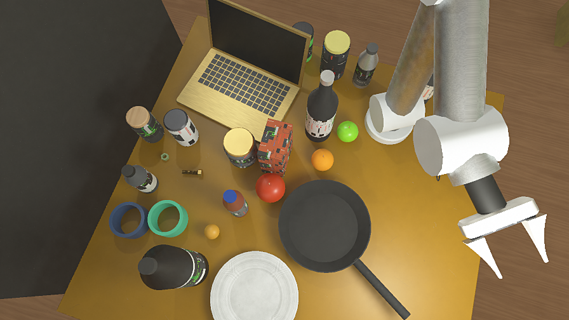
Looking at the bottle at column 172, row 268 and the laptop at column 246, row 69, the one further back is the laptop.
The jar at column 335, row 53 has a depth from the camera of 37.8 inches.
The spot at column 149, row 49 has a depth from the camera of 47.4 inches.
The Euclidean distance from the pan at column 329, row 232 to the laptop at column 246, row 69 measures 21.7 inches.
The range from the camera to the pan at column 329, row 232 is 37.5 inches.
Out of the spot at column 7, row 183 and the spot at column 279, row 55, closest to the camera is the spot at column 7, row 183.
